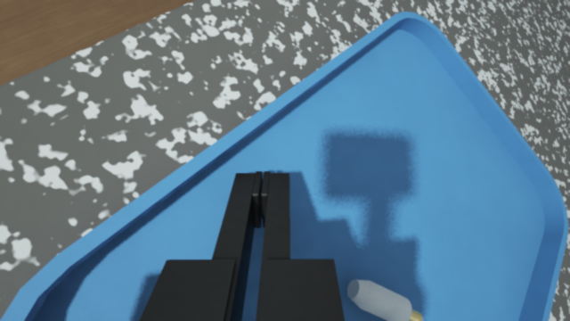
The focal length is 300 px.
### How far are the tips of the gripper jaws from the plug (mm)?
68 mm.

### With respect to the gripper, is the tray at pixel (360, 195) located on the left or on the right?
Right.

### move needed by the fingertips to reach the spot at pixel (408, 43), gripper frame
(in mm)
Right by 92 mm, then up by 37 mm, then forward by 122 mm.

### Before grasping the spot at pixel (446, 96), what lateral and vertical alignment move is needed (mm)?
Right by 120 mm, then up by 4 mm.

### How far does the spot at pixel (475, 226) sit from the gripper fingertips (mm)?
141 mm.

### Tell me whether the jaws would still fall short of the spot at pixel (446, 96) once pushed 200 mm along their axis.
No.

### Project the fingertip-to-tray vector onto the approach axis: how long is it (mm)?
24 mm.

